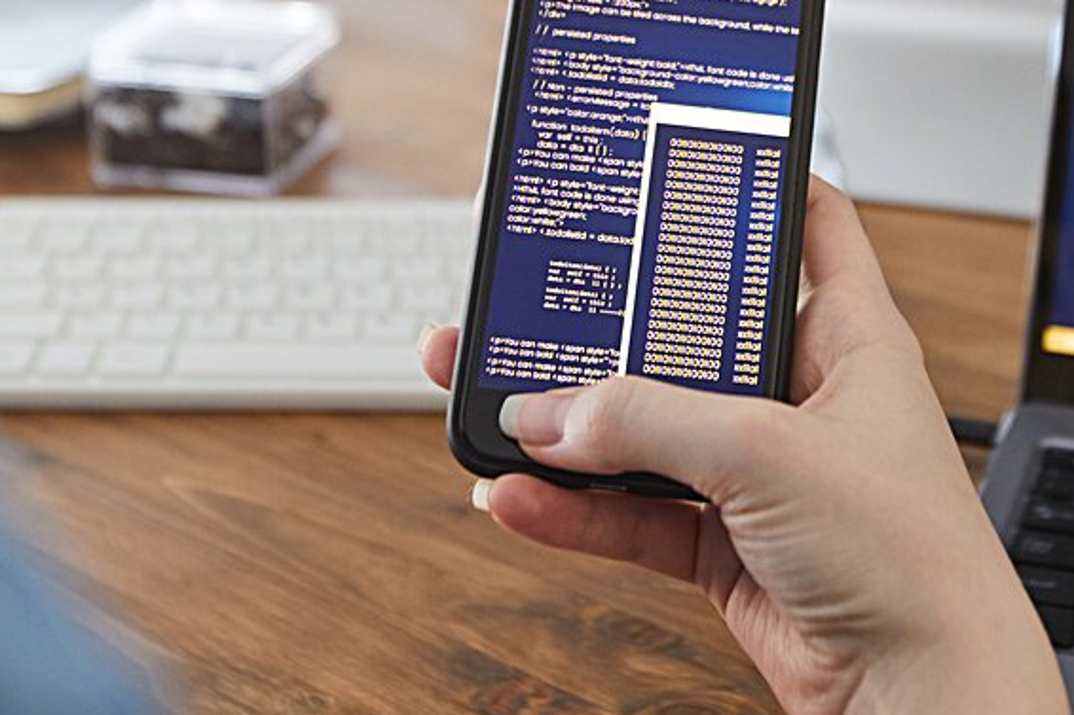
the small storage box at <211, 93> depth (from camera): 89.6 cm.
the smartphone at <644, 148> distance from viewpoint: 63.4 cm.
est. distance point <989, 21> to the small storage box at <211, 93>: 24.2 cm.
distance camera to point <771, 533>: 54.1 cm.
point <277, 91> depth: 90.0 cm.
nearer of point <989, 21> and point <276, 437>: Point <276, 437>.
